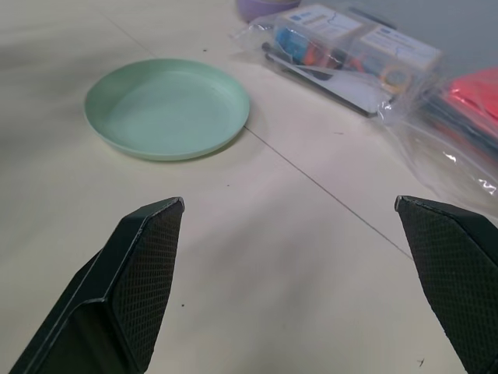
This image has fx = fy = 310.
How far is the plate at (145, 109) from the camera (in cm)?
37.0
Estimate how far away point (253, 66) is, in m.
0.492
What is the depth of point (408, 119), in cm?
38.3
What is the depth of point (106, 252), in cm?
6.6
